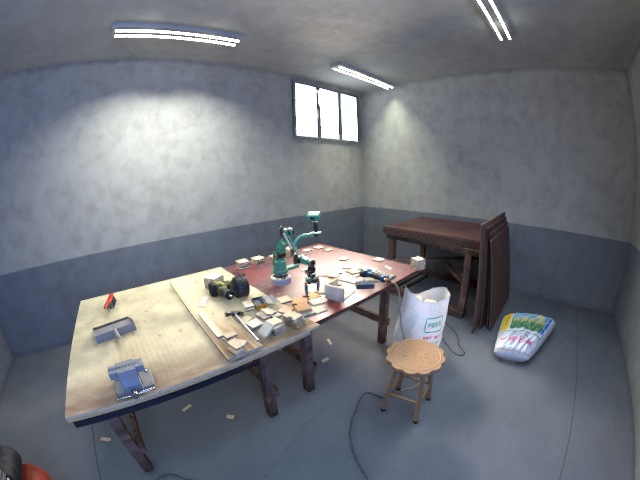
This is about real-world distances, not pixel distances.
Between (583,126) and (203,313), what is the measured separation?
408.3cm

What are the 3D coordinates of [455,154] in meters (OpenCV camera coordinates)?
(1.852, -1.168, 3.322)

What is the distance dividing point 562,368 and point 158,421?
308.6 cm

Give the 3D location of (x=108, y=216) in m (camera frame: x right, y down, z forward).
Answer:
(-2.112, -0.235, 2.174)

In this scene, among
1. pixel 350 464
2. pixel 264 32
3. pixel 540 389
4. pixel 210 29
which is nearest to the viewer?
pixel 350 464

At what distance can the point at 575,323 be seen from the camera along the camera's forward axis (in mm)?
1984

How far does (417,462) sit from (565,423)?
3.520 ft

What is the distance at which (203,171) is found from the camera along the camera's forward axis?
281.3cm

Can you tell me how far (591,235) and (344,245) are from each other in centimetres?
370.6

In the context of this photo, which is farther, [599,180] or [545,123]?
[545,123]

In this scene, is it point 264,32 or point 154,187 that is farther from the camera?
point 154,187

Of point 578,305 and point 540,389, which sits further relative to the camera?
point 578,305

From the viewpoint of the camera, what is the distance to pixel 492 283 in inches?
85.53

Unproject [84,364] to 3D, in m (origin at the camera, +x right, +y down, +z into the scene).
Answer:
(-1.073, 0.567, 0.834)

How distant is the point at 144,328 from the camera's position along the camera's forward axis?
121.2 centimetres

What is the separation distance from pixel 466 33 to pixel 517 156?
163.2cm

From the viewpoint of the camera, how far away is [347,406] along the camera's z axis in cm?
158.2

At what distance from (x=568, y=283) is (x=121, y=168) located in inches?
205.37

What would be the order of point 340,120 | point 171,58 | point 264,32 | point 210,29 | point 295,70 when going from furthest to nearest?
1. point 340,120
2. point 295,70
3. point 171,58
4. point 264,32
5. point 210,29

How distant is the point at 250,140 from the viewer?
3.135m

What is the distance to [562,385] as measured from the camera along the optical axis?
1.299m

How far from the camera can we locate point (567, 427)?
941mm

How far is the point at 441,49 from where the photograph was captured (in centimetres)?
230.7
